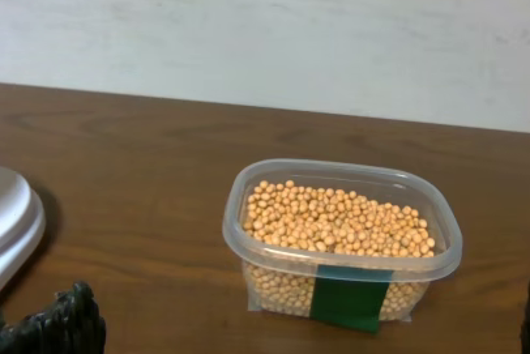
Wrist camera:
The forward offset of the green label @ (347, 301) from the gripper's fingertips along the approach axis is 0.15 metres.
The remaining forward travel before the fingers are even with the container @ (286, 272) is 0.14 metres.
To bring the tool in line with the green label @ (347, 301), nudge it right.
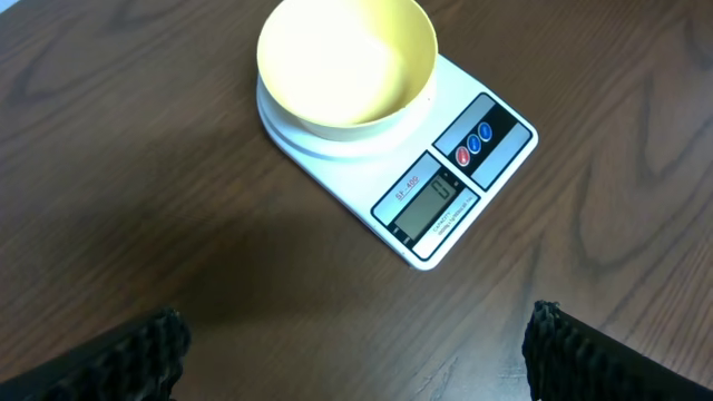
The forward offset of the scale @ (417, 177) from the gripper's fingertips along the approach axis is 0.18 metres.
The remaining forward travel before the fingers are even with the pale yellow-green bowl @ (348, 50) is 0.24 metres.
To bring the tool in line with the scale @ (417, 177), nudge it right.
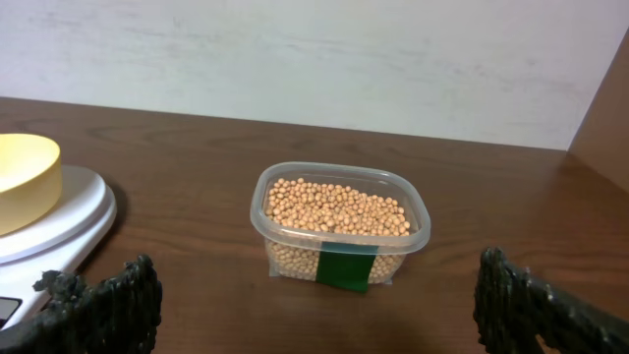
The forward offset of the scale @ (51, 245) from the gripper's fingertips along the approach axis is 0.14 metres.
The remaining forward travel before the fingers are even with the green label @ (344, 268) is 0.15 metres.
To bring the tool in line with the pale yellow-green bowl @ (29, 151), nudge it left.
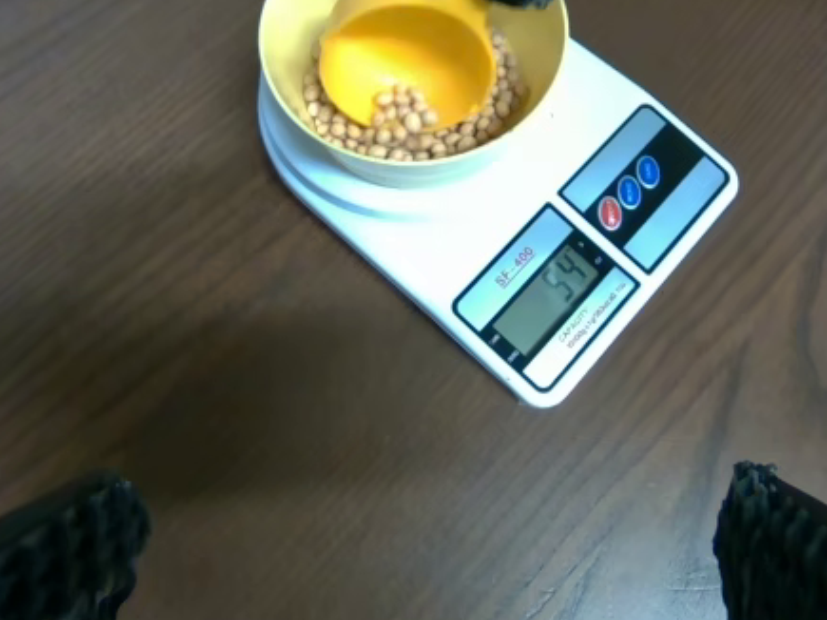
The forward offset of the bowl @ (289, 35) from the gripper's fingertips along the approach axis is 0.20 metres.
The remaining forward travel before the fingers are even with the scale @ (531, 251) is 0.18 metres.
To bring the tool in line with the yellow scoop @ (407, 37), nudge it left.
